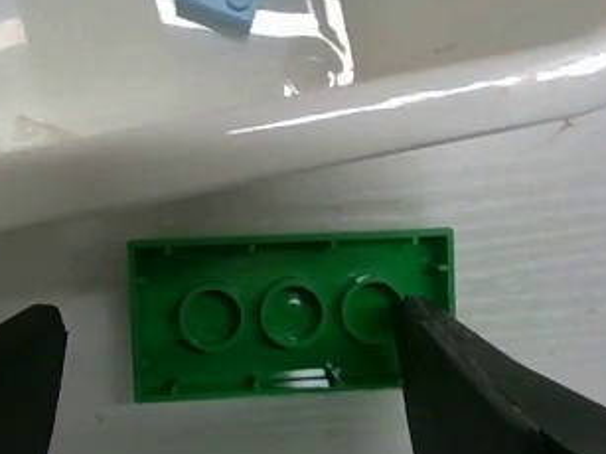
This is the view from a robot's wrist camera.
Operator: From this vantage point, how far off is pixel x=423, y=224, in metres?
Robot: Pixel x=423, y=224 sits about 0.167 m away.
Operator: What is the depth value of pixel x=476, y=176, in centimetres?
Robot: 16.8 cm from the camera.
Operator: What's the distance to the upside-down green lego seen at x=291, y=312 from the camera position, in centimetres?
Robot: Roughly 15.3 cm from the viewpoint.
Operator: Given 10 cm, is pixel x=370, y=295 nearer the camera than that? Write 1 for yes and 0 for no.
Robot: 0
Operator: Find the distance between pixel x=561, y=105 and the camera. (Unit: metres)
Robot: Pixel x=561, y=105 sits about 0.071 m away.
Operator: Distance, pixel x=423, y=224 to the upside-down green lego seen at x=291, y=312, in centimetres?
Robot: About 3.6 cm.
